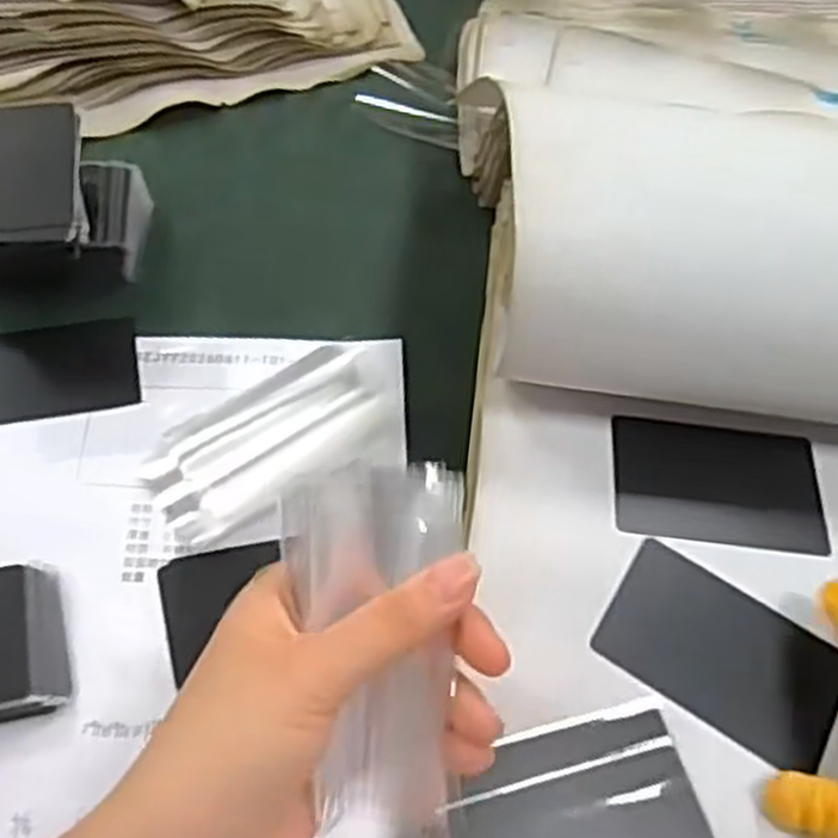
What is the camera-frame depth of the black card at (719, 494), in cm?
39.3
